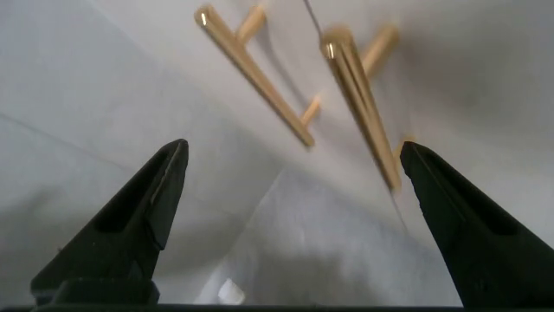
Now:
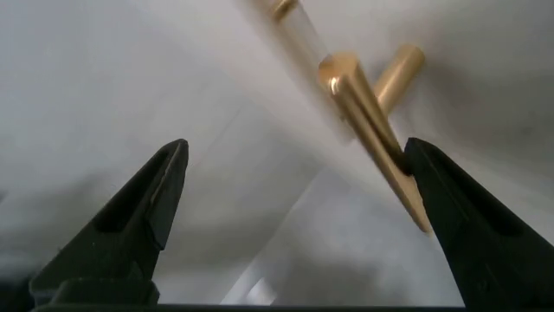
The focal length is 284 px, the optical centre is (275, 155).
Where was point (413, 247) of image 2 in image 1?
[370, 235]
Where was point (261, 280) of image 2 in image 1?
[229, 280]
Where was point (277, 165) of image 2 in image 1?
[241, 166]
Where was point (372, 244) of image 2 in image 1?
[334, 236]
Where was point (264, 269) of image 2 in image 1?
[233, 269]
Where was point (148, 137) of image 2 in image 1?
[106, 145]
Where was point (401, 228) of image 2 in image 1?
[359, 219]
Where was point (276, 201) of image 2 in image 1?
[242, 201]
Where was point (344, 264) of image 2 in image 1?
[309, 257]
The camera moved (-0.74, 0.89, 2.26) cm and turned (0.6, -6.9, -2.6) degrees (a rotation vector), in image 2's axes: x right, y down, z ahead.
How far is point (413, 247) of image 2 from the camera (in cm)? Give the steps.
Match in image 1: (370, 235)
Lens distortion: small
Corrected for the turn = (370, 235) rotated by (-0.6, 6.9, 2.6) degrees = (406, 247)
Parallax in x = 406 − 413 = -7 px, too small to triangulate
Depth by eye ≈ 70.6 cm
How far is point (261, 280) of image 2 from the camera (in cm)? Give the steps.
Match in image 1: (229, 280)
Lens distortion: small
Corrected for the turn = (229, 280) rotated by (-0.6, 6.9, 2.6) degrees = (258, 280)
Parallax in x = 258 − 261 = -3 px, too small to triangulate
Depth by eye ≈ 97.5 cm
